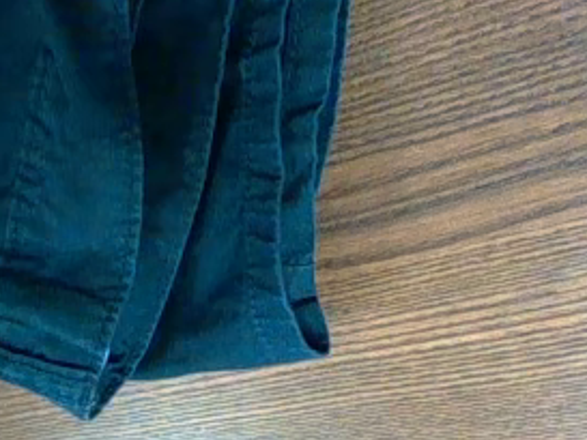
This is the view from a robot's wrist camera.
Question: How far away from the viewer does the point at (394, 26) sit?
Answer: 19.1 centimetres

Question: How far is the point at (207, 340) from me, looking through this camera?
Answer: 20.4 centimetres

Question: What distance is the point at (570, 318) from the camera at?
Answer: 18.4 centimetres

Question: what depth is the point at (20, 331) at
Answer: 21.2 centimetres

